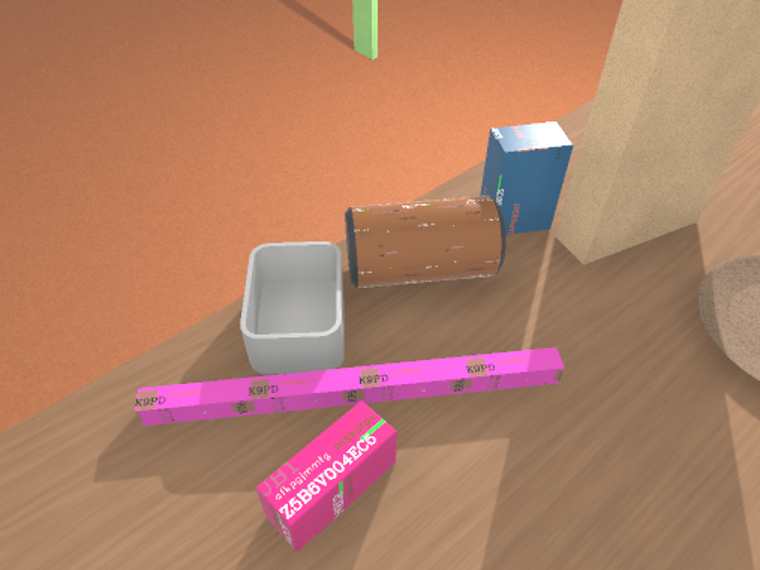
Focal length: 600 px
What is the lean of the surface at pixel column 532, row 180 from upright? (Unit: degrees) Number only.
0
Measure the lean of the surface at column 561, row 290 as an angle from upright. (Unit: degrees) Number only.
90
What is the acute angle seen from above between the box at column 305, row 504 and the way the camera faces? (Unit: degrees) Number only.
45
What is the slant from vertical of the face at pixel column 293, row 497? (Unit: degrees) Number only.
90
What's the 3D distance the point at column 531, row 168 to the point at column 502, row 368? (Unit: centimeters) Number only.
17.6
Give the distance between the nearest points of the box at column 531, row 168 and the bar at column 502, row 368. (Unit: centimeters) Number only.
14.3
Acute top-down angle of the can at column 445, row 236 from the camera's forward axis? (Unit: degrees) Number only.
83
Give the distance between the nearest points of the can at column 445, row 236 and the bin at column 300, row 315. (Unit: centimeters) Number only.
0.7
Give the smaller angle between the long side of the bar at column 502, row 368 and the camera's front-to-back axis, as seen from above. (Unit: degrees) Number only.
83
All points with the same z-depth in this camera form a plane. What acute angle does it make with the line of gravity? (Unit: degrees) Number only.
46
